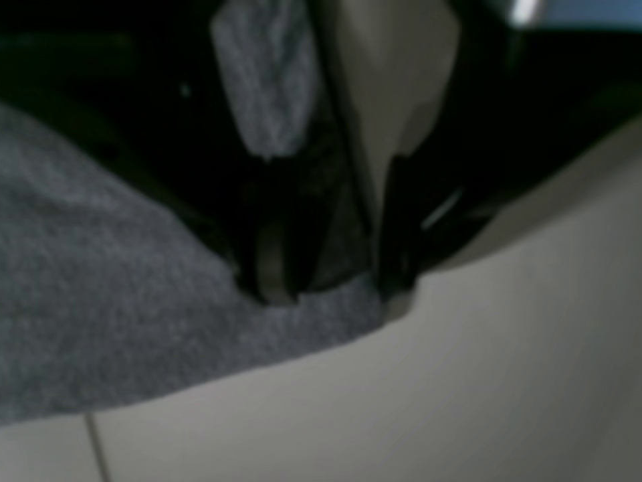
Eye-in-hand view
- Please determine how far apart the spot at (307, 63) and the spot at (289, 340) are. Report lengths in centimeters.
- 10.2 cm.
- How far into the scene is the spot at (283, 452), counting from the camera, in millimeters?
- 148 mm.
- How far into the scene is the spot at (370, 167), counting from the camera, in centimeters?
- 12.4 cm.
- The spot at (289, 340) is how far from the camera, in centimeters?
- 13.6 cm.
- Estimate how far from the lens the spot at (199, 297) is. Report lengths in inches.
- 5.2 in.
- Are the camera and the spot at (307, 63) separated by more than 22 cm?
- No.
